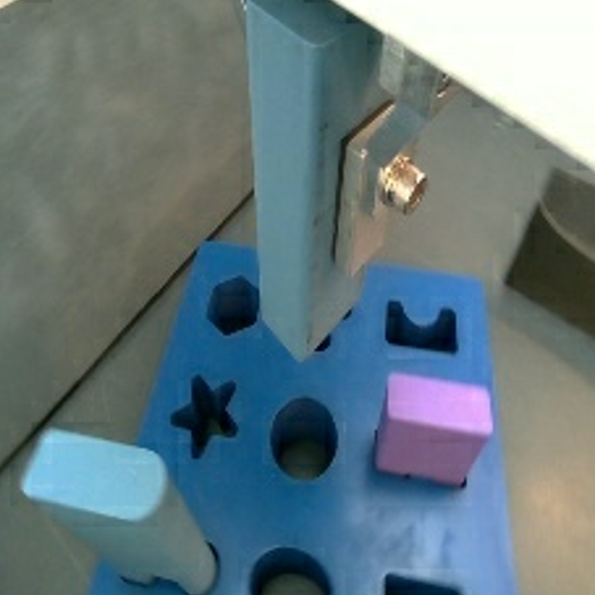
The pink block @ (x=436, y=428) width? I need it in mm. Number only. 53
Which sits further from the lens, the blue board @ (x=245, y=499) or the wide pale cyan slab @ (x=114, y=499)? blue board
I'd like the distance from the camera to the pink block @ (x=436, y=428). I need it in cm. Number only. 21
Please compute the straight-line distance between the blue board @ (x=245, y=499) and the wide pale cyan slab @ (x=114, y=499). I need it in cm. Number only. 11
